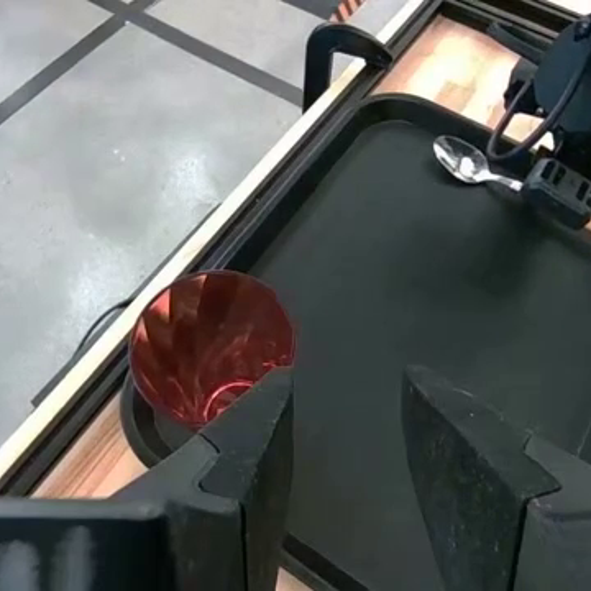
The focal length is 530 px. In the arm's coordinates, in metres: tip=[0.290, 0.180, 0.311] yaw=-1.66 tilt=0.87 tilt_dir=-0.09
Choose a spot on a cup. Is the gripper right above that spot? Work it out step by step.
Cup: pixel (214, 348)
Spot straight below the gripper: (322, 544)
Gap right in the picture ≈ -0.073 m
Gap up in the picture ≈ 0.111 m
Picture right, in the arm's axes = (cos(yaw), sin(yaw)) = (cos(-1.66), sin(-1.66)) = (-0.089, -0.996)
Picture up, in the arm's axes = (-sin(yaw), cos(yaw)) = (0.996, -0.089)
Move = gap right × picture right + gap up × picture up = -0.073 × (-0.089, -0.996) + 0.111 × (0.996, -0.089) = (0.117, 0.063) m
Target = tip + move = (0.290, 0.180) + (0.117, 0.063) = (0.407, 0.243) m
Distance to move = √(0.117² + 0.063²) = 0.133 m
Lined up (within 0.02 m)? 0.133 ≥ 0.02, so no
